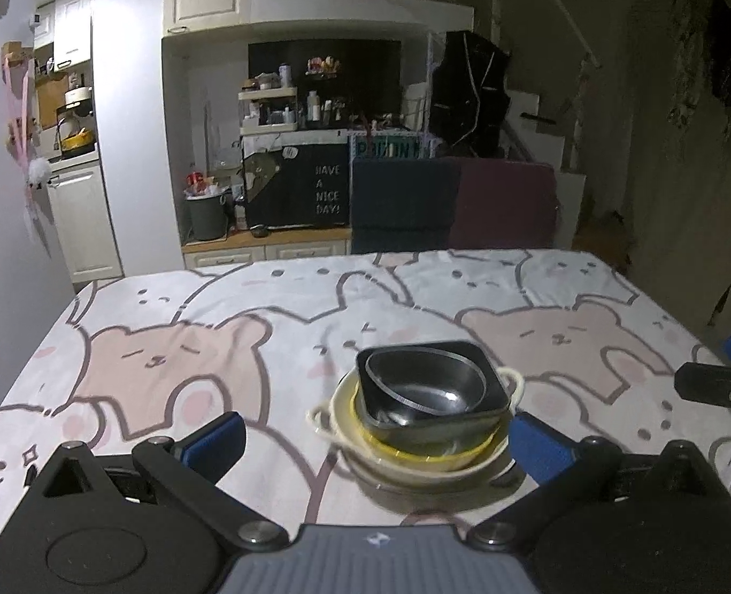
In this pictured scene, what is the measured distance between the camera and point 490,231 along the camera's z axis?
220.4 centimetres

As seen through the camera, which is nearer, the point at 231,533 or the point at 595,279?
the point at 231,533

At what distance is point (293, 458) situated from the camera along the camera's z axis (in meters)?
0.390

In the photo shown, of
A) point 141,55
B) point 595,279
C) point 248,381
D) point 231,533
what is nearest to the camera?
point 231,533

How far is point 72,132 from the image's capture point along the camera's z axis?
73.88 inches

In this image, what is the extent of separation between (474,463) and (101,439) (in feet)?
1.396

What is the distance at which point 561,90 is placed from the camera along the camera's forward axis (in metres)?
2.077

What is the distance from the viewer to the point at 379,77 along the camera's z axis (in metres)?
2.298

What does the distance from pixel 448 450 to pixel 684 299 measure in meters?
2.928

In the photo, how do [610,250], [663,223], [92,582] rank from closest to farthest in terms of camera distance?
[92,582]
[663,223]
[610,250]

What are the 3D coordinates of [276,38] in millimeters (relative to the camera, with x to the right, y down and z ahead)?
(-554, -1607, 2057)

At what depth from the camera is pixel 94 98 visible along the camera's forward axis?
165.3cm

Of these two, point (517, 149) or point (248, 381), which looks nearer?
point (248, 381)

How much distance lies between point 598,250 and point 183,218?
2932 mm

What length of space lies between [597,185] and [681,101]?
1.295 meters

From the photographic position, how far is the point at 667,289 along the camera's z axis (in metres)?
2.390

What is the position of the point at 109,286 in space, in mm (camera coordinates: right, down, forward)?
(-540, -30, 720)

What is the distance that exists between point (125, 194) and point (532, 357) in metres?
2.278

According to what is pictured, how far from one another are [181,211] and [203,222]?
16.6 centimetres

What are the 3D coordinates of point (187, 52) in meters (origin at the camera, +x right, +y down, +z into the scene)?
(-1.119, -1.550, 1.991)

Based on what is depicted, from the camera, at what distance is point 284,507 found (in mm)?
337

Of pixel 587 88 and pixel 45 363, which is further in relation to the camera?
pixel 587 88

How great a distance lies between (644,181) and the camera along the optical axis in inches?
99.59
